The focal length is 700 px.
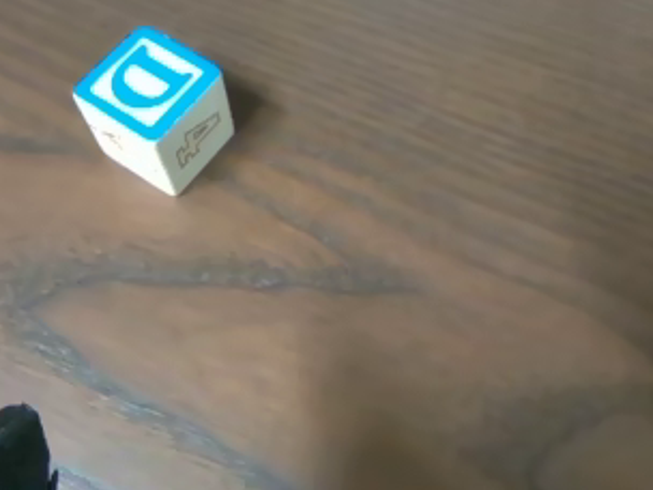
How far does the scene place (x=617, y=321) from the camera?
0.190 metres

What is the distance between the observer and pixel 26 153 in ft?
0.711

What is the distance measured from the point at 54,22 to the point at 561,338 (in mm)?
192

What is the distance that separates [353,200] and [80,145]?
8.6 centimetres

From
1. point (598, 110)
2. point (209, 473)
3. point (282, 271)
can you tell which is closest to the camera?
point (209, 473)

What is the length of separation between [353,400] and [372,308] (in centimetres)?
2.6

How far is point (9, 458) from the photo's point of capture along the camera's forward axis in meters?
0.093

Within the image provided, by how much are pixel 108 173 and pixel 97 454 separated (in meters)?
0.081

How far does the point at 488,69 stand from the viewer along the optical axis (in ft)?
0.744

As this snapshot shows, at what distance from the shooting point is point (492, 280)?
7.73 inches

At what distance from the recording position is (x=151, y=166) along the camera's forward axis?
199mm

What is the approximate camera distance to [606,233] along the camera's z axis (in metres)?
0.201

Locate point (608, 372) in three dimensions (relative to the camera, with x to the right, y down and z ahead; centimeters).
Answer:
(7.6, 3.4, 18.4)

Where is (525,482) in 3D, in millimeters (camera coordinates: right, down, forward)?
(50, 59, 174)

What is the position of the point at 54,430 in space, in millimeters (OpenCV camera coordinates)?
(-68, 46, 183)

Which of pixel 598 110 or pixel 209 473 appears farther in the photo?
pixel 598 110

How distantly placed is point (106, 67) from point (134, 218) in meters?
0.043

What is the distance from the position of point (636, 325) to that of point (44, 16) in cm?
21.4

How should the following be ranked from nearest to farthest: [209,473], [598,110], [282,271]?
[209,473] < [282,271] < [598,110]

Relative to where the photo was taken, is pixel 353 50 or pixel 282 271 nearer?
pixel 282 271

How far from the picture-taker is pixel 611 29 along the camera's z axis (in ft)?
0.766

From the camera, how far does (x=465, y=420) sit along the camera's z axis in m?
0.181

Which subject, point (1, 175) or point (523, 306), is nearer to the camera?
point (523, 306)
